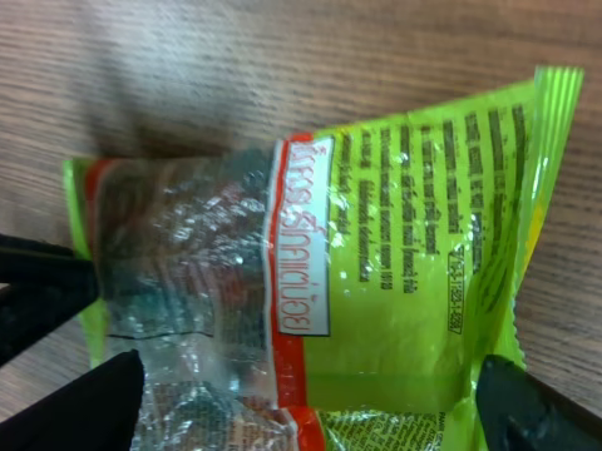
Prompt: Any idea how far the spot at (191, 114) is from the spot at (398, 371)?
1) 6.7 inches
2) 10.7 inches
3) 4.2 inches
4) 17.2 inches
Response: 3) 4.2 inches

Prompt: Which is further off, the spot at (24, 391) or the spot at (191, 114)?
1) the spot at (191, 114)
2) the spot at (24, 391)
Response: 2) the spot at (24, 391)

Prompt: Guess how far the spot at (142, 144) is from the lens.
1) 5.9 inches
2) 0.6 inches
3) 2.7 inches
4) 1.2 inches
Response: 1) 5.9 inches

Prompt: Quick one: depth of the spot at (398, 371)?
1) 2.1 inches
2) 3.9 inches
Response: 2) 3.9 inches

